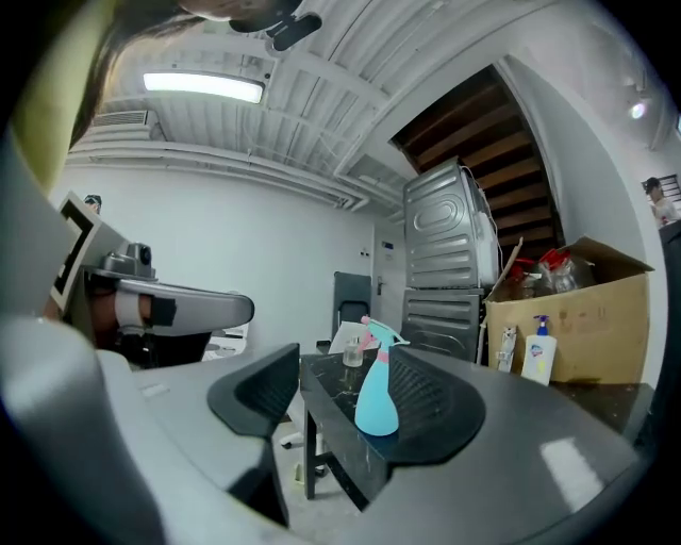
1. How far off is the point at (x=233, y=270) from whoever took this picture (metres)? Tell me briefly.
I'd estimate 1.73 metres.
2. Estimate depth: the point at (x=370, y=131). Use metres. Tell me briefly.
Estimated at 1.25 metres.
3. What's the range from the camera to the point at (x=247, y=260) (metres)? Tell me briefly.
About 1.82 metres from the camera.
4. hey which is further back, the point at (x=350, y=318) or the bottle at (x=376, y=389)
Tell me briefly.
The point at (x=350, y=318) lies farther out.
